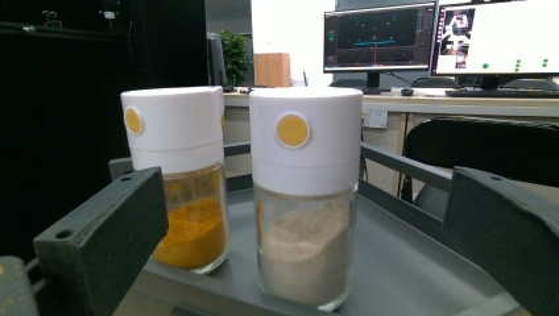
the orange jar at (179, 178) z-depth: 0.6 ft.
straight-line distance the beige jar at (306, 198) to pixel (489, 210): 0.3 ft.
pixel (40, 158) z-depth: 3.9 ft.
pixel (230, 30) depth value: 13.9 ft.
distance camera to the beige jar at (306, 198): 0.5 ft.
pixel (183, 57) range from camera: 4.7 ft.
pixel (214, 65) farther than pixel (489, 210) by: 7.0 ft.
